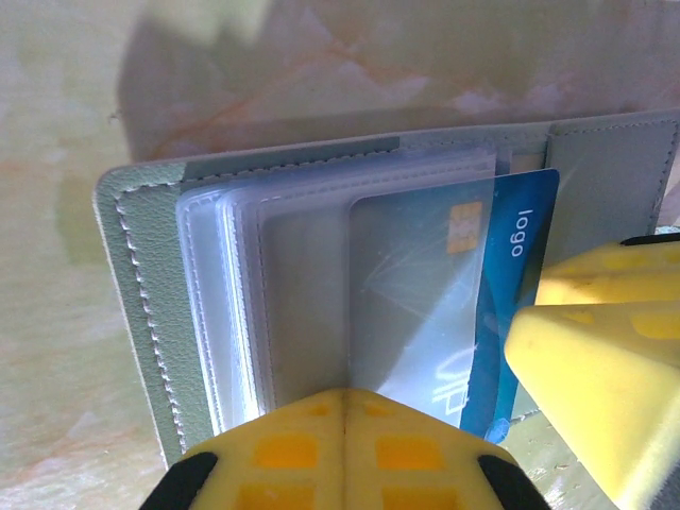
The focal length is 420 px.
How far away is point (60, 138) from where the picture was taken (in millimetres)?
64

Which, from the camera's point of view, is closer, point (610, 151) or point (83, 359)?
point (83, 359)

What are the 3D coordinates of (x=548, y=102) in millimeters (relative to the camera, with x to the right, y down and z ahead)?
(54, -40, 108)

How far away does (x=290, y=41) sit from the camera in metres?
0.074

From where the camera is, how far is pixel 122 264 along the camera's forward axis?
0.065 meters

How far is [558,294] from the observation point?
11.0 centimetres

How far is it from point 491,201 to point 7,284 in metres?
0.094

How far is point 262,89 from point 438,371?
0.078 metres

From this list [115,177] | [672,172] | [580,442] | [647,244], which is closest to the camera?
[115,177]

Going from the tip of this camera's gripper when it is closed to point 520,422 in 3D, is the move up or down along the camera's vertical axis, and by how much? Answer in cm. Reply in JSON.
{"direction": "down", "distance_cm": 3.5}

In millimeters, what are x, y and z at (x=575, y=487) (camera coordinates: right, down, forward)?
(122, 120, 213)

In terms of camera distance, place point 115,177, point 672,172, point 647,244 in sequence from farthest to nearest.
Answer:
1. point 672,172
2. point 647,244
3. point 115,177

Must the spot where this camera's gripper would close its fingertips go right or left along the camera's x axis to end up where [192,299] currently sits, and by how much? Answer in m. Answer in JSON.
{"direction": "left", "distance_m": 0.027}

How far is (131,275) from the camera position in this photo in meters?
0.067

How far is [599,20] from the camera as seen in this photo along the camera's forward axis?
10.6 cm

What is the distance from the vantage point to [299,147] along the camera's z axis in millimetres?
78

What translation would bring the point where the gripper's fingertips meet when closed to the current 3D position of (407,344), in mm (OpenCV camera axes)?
(15, -9, 2)

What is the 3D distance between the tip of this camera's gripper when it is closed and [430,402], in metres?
0.028

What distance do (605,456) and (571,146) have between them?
75mm

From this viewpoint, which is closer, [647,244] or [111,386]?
[111,386]

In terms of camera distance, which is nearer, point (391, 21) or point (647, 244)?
point (391, 21)

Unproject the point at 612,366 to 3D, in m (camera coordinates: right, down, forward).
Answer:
(0.051, 0.021, 0.078)

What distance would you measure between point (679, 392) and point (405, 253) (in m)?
0.052

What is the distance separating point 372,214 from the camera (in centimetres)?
8.0

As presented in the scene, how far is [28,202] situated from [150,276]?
0.021 metres

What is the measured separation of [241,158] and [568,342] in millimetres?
75

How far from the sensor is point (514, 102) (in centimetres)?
10.2
